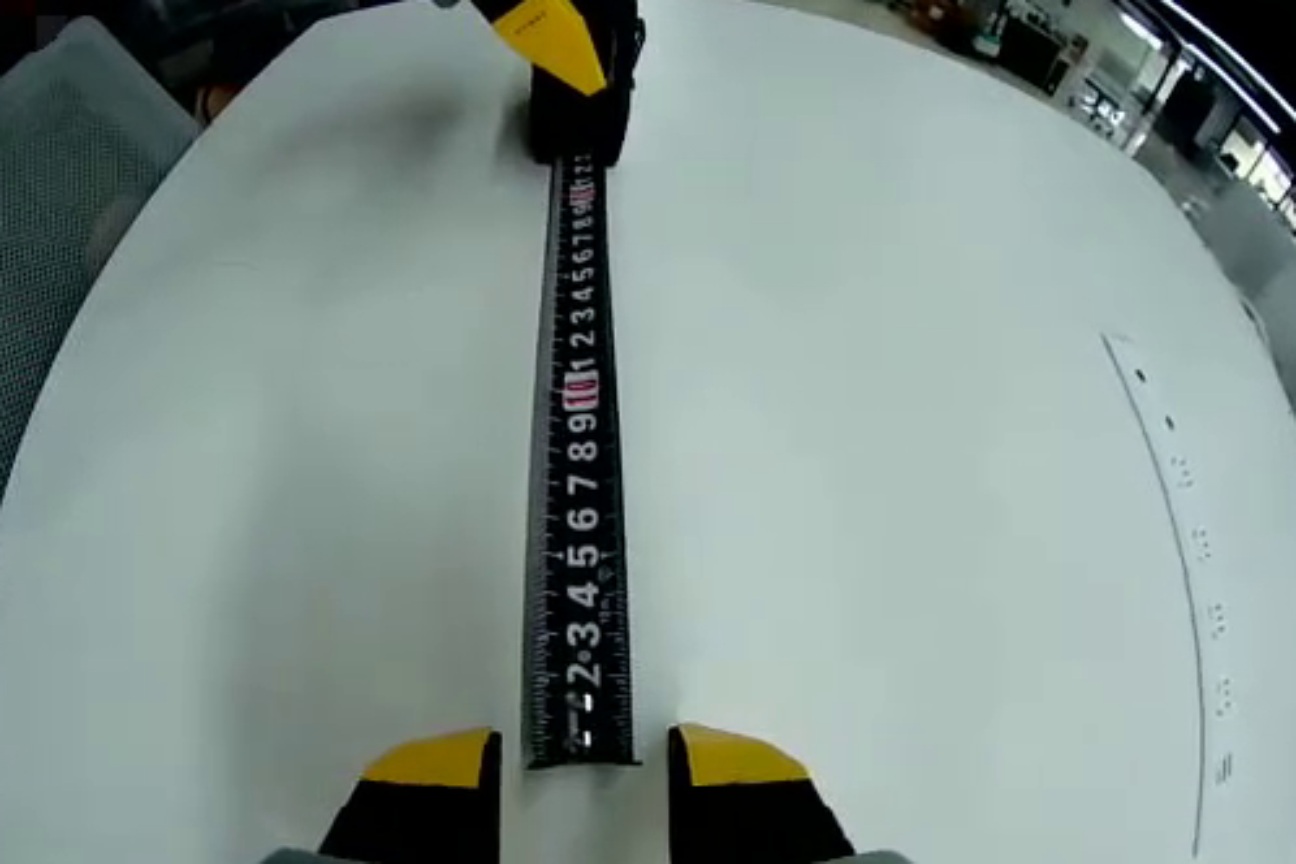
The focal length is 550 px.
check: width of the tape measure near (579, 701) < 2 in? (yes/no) Yes
